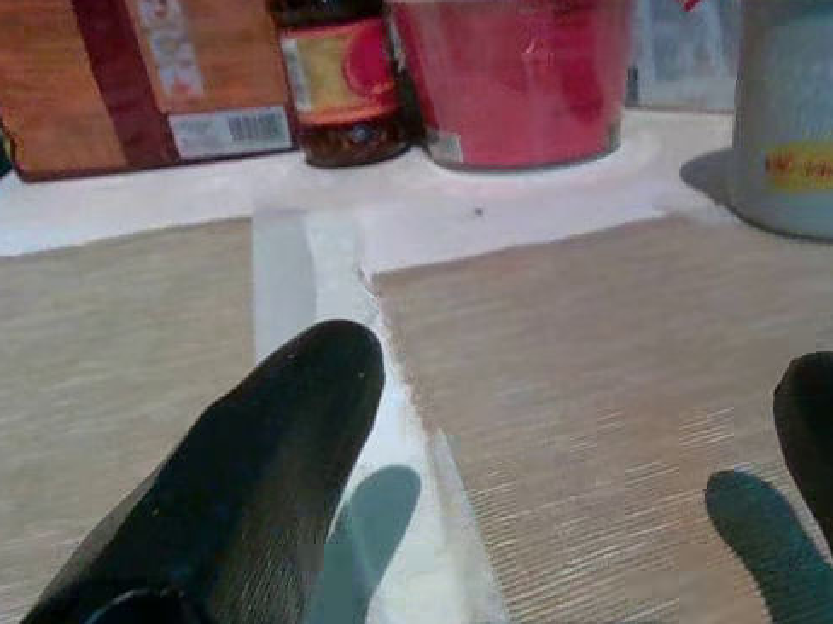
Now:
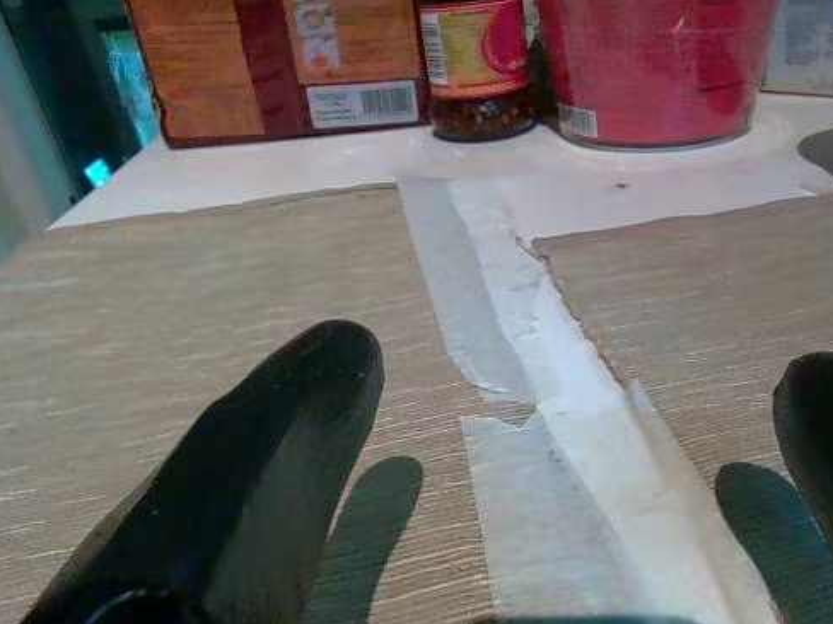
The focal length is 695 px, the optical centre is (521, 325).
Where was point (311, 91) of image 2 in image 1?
[173, 119]
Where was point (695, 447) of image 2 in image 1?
[485, 499]
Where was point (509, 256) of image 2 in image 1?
[348, 293]
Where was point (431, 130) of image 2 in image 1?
[303, 156]
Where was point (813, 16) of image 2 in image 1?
[677, 34]
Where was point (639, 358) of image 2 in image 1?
[451, 402]
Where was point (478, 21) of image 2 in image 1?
[337, 46]
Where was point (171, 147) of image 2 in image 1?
[26, 181]
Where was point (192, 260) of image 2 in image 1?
[13, 309]
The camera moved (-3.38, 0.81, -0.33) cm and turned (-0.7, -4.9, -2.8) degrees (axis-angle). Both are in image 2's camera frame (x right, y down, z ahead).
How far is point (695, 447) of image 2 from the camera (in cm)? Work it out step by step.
In image 1: (485, 499)
Lens distortion: small
Corrected for the turn = (485, 499) rotated by (0.7, 4.9, 2.8) degrees = (536, 489)
Parallax in x = 536 - 695 = -159 px
Pixels from centre = 536 - 521 = 15 px
Depth = (focal length × move right - pixels from centre × move ahead) / parallax = (695 × (-3.38) - 15 × (-0.33)) / (-159) = (-2349.1 - (-4.95)) / (-159) = -2344.15 / (-159) = 14.7 cm
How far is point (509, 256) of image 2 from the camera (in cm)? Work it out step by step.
In image 1: (348, 293)
Lens distortion: small
Corrected for the turn = (348, 293) rotated by (0.7, 4.9, 2.8) degrees = (412, 278)
Parallax in x = 412 - 509 = -97 px
Pixels from centre = 412 - 521 = -109 px
Depth = (focal length × move right - pixels from centre × move ahead) / parallax = (695 × (-3.38) - (-109) × (-0.33)) / (-97) = (-2349.1 - 35.97) / (-97) = -2385.07 / (-97) = 24.6 cm
